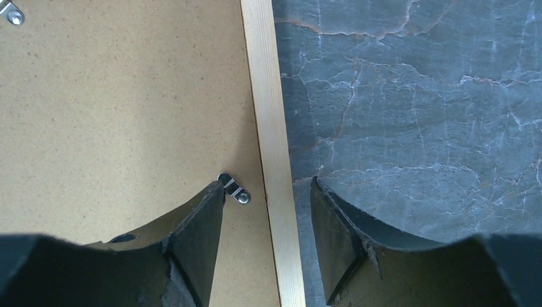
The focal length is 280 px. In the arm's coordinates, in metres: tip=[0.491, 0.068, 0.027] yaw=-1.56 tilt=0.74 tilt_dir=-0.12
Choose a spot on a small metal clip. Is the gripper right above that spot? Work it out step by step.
Small metal clip: at (234, 188)
Spot straight below the gripper: (265, 182)
Error right in the picture ≈ -0.018 m
Error up in the picture ≈ -0.005 m
Picture right, in the arm's axes = (cos(yaw), sin(yaw)) = (cos(-1.56), sin(-1.56)) = (0.011, -1.000)
Picture up, in the arm's axes = (-sin(yaw), cos(yaw)) = (1.000, 0.011)
Move = error right * picture right + error up * picture up = -0.018 * (0.011, -1.000) + (-0.005) * (1.000, 0.011) = (-0.005, 0.018) m
New position = tip + move = (0.491, 0.068) + (-0.005, 0.018) = (0.486, 0.086) m
Length of the move = sqrt((-0.005)^2 + 0.018^2) = 0.019 m
Lined up (within 0.02 m)? 0.019 < 0.02, so yes
